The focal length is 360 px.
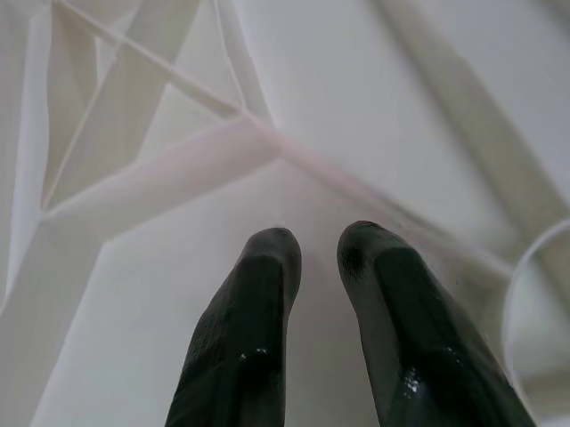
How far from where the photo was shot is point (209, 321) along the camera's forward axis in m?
0.07

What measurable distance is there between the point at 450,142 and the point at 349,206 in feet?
0.13

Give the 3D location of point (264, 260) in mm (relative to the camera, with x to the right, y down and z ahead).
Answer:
(-5, 10, 76)

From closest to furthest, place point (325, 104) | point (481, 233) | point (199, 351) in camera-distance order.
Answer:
point (199, 351) → point (481, 233) → point (325, 104)

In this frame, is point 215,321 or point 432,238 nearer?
point 215,321

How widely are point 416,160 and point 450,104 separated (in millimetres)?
26

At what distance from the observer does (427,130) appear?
0.414ft

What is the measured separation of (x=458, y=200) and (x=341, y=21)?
9.1cm

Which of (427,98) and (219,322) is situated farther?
(427,98)

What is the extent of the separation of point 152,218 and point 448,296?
11.1 centimetres

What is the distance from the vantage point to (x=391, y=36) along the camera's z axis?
144 mm

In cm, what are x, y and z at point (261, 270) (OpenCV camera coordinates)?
(-0.5, 1.2, 7.2)

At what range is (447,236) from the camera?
0.350ft

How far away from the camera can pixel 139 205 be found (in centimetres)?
13.8

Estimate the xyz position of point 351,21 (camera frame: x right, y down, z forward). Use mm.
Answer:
(27, -79, 149)

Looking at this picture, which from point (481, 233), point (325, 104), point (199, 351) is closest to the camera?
point (199, 351)

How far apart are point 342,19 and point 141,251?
0.408ft

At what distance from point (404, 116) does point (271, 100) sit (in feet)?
0.17

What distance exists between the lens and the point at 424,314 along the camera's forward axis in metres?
0.06

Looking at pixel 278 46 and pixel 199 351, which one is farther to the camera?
pixel 278 46

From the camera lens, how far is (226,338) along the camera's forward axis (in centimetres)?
6.2

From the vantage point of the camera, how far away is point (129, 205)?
0.451 ft

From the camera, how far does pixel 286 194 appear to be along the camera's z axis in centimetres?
12.7
